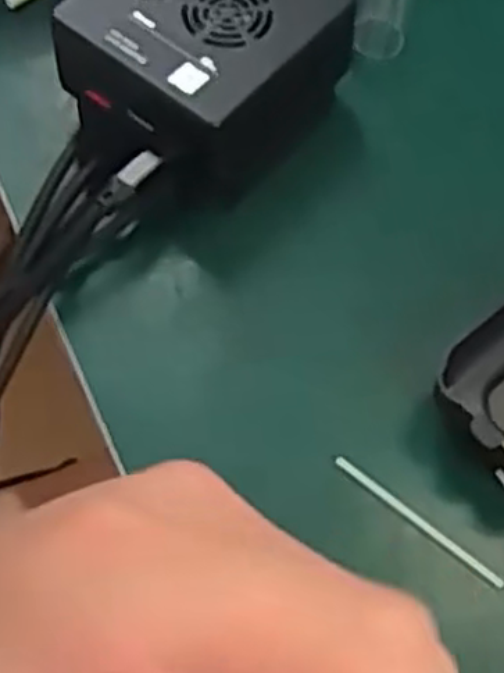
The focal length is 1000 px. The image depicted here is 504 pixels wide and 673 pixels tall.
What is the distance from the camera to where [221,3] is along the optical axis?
1.069 feet

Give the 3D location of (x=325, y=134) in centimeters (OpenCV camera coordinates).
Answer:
(2.8, -7.6, 36.9)

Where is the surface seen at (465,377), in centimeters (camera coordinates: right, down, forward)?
(6.6, 1.2, 30.3)

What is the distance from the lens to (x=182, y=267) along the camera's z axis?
347 millimetres

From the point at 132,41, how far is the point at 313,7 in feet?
0.197

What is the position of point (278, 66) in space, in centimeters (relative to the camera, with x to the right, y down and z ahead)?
(0.9, -8.7, 31.7)

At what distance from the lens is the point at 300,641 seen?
0.124 metres

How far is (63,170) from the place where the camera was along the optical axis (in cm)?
34.8

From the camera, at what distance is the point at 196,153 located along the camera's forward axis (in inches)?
13.09

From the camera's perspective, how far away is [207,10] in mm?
324

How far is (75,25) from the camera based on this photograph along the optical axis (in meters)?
0.320

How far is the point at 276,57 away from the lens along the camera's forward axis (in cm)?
31.7

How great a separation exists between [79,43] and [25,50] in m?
0.067

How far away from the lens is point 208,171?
338mm

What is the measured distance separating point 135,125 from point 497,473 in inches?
6.44
